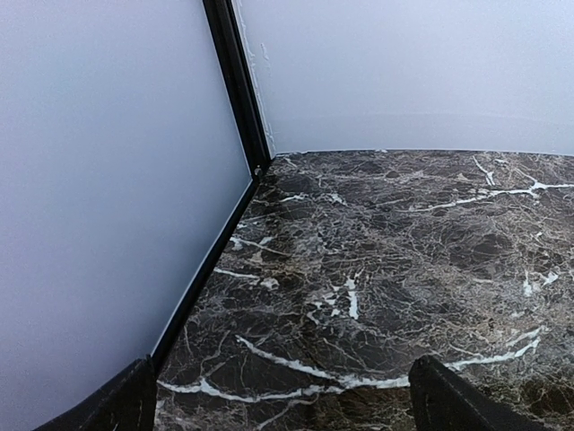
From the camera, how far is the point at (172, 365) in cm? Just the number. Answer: 21.0
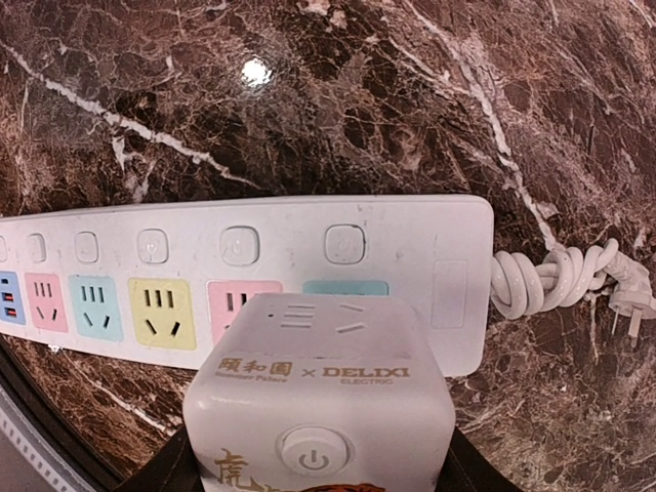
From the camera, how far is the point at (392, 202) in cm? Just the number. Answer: 13.1
